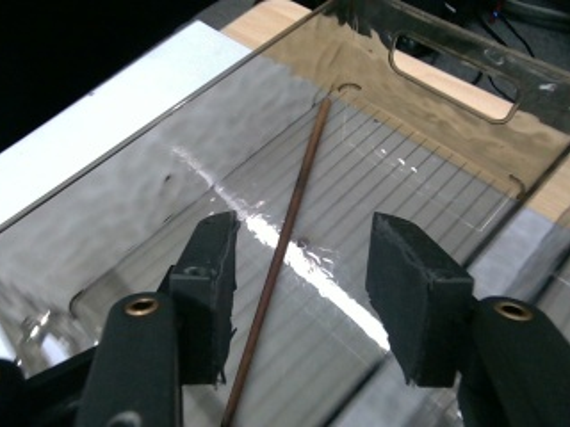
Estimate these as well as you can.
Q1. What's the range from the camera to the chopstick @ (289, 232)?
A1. 23.9 cm.

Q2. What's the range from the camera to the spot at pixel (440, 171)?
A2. 25.4 cm.

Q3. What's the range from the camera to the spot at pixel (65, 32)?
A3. 34.1 cm.

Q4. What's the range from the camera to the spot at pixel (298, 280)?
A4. 22.3 cm.

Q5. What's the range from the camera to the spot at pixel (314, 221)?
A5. 24.2 cm.

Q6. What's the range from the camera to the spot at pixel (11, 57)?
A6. 31.9 cm.

